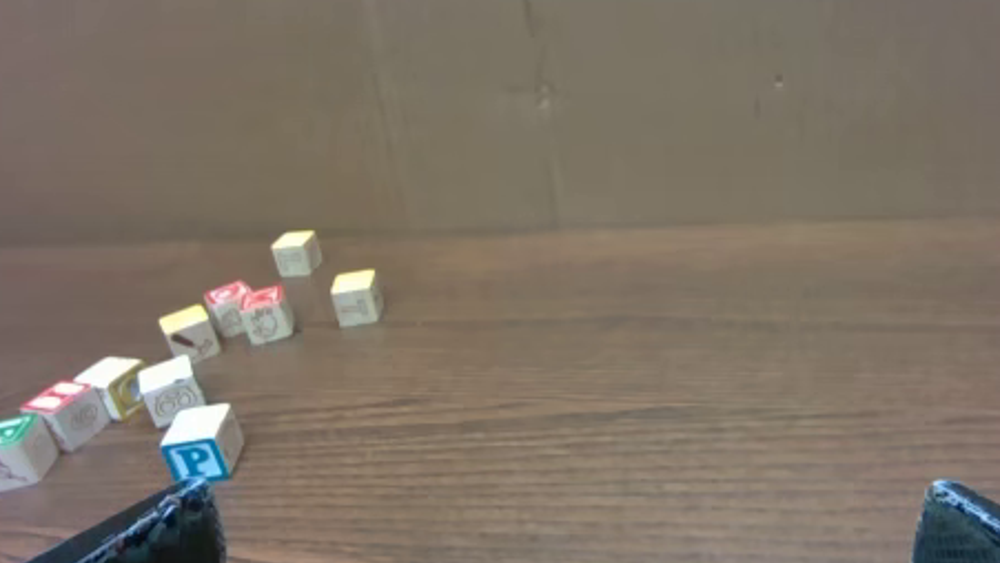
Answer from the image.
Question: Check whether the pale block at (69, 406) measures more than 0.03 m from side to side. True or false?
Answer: true

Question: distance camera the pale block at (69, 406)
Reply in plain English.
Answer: It's roughly 0.435 m from the lens.

